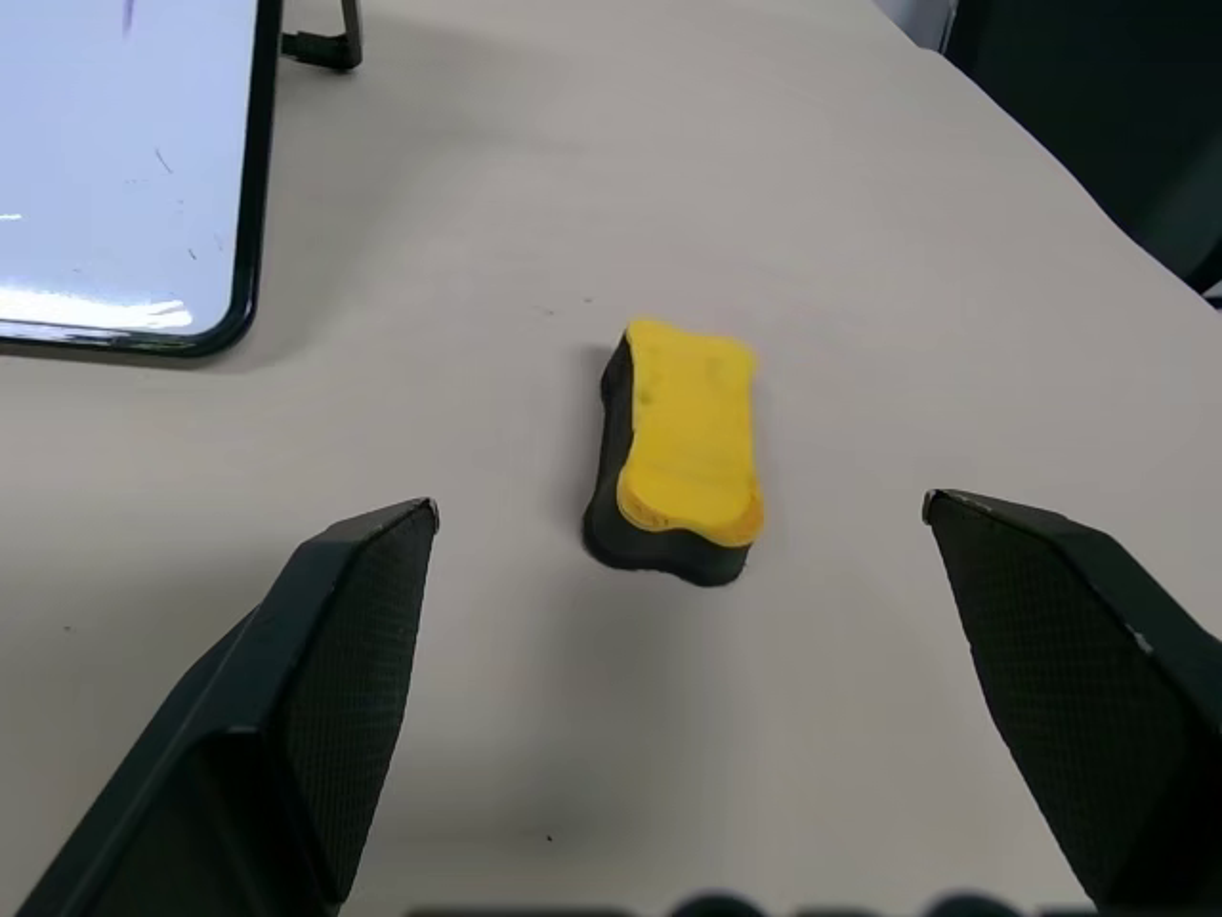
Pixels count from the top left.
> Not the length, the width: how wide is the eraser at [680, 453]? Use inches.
1.2in
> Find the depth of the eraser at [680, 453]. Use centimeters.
14.6cm
